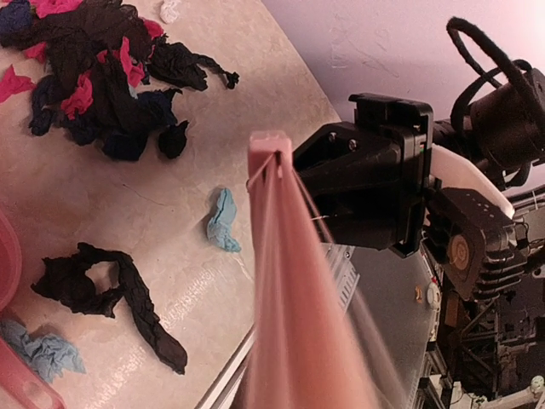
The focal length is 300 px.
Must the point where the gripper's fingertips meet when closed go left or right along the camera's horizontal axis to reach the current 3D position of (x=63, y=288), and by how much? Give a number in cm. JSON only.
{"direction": "left", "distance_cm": 15.4}

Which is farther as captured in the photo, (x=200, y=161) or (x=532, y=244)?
(x=532, y=244)

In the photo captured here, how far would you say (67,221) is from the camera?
0.206 m

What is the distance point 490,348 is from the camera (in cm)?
260.8

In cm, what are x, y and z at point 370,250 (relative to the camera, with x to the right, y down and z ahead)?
(18.6, 8.8, 55.2)

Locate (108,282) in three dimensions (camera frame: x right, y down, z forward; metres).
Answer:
(-0.137, 0.065, 0.219)

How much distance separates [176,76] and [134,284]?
8.96 inches

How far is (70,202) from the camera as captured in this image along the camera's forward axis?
212 millimetres

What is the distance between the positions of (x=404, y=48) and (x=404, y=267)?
1.627 ft

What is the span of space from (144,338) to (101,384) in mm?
56

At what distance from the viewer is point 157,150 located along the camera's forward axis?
28.9 centimetres

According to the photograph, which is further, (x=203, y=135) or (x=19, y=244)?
(x=203, y=135)

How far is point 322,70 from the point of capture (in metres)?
0.651

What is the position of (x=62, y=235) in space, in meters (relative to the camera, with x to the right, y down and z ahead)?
(-0.169, 0.025, 0.200)

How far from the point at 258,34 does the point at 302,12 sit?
18.2 centimetres

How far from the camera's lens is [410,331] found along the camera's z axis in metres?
0.603

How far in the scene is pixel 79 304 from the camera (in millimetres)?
182

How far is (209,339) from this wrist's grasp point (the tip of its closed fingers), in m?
0.203

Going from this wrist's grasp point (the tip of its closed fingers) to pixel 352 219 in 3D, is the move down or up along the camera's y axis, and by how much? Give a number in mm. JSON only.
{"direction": "up", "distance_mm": 43}

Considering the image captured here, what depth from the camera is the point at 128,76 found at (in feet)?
0.829

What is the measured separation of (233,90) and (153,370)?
0.357 metres

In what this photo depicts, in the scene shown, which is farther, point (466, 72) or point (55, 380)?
point (466, 72)

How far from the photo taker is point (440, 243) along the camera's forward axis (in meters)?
0.124

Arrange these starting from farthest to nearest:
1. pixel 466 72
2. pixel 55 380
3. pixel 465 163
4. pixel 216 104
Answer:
pixel 466 72 > pixel 216 104 > pixel 55 380 > pixel 465 163

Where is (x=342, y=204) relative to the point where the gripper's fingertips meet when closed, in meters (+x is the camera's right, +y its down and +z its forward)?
(0.037, -0.051, 0.071)

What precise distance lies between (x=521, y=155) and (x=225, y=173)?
296 mm

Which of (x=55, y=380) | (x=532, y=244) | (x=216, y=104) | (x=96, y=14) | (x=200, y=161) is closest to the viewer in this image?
(x=55, y=380)
